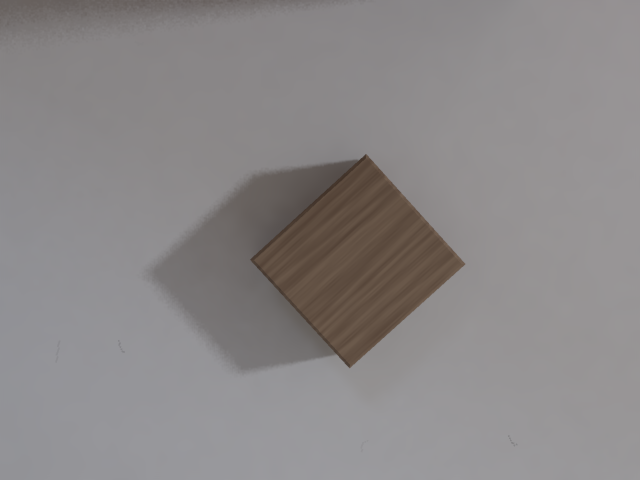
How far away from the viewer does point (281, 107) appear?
9.08 inches

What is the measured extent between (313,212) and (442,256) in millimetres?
39

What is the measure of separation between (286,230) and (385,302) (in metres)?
0.035

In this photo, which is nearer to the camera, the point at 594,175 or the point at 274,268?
the point at 274,268

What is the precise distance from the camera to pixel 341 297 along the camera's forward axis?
0.210m

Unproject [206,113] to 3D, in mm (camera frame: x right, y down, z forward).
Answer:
(-36, -40, 231)

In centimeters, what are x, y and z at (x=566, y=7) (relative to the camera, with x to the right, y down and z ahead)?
(7.7, -7.2, 22.9)

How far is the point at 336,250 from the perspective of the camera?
0.686ft

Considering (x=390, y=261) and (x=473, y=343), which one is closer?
(x=390, y=261)

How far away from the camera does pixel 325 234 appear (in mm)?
209

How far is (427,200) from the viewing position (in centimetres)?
23.2

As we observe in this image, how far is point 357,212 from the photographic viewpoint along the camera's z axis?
209 mm

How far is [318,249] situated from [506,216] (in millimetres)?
64

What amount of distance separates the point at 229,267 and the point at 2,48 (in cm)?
9.8

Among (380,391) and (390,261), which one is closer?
(390,261)

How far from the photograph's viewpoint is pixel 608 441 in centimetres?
23.6

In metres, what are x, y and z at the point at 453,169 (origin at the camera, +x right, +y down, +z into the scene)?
(0.042, -0.022, 0.231)

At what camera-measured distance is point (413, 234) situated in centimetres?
20.9

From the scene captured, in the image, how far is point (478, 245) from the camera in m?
0.233

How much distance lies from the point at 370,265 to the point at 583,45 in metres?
0.098

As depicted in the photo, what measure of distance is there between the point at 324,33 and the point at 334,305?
0.085m
